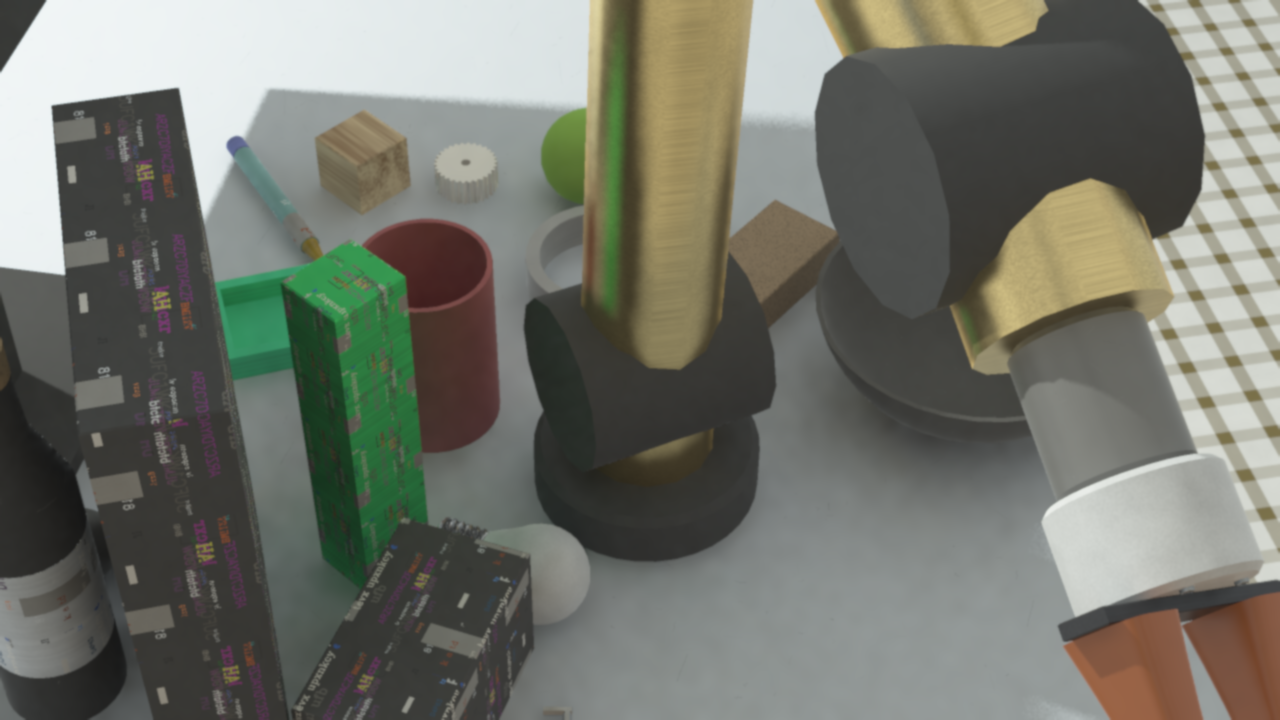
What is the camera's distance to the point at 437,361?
3.630 ft

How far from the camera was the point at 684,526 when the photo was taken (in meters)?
1.082

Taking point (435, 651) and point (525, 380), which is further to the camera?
point (525, 380)

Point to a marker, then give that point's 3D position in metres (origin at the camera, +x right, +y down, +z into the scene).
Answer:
[274,197], at (-0.226, -0.101, 1.290)

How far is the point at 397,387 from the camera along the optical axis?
39.55 inches

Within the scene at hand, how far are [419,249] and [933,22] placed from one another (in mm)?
499

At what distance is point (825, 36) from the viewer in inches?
56.48

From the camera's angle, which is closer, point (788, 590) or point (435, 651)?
point (435, 651)

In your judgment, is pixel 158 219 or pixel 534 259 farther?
pixel 534 259

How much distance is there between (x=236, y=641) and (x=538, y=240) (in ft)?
1.381

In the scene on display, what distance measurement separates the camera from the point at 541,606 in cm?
104.1

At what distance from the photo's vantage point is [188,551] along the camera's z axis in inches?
33.13

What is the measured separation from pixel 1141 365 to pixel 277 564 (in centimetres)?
55.6

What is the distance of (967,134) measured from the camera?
67.5 cm

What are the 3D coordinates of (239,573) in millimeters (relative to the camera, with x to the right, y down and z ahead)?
(-165, 88, 858)

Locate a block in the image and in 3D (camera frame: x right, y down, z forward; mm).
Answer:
(363, 161), at (-169, -121, 1272)

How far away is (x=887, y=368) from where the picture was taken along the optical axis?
47.18 inches

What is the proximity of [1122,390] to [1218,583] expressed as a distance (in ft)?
0.228

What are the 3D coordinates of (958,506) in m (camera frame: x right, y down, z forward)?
(0.173, 0.080, 1.132)
